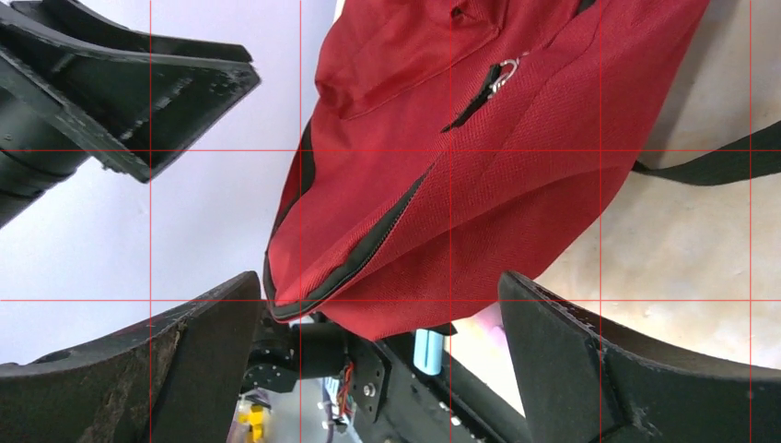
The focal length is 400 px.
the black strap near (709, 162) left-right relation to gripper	right
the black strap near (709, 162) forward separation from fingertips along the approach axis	5.6 cm
